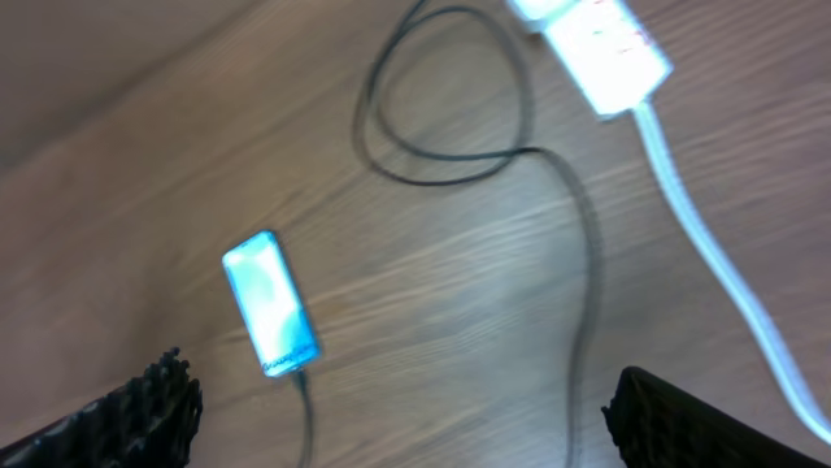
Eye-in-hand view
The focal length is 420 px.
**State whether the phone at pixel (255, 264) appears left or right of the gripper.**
left

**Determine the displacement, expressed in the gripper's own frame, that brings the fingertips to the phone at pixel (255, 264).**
Left by 0.186 m, then down by 0.168 m, then forward by 0.359 m

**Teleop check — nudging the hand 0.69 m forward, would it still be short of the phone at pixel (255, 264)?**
No

